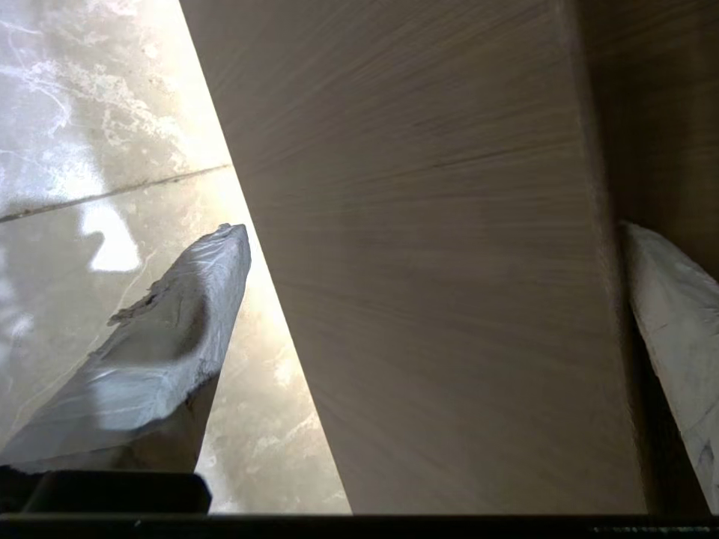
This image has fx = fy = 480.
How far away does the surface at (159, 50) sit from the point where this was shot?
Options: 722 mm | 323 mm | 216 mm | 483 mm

483 mm

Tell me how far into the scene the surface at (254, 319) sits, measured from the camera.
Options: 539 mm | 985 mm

539 mm

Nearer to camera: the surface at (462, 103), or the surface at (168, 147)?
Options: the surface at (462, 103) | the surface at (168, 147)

the surface at (462, 103)

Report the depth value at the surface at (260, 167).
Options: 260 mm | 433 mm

260 mm

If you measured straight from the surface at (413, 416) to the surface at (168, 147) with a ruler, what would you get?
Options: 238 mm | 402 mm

402 mm

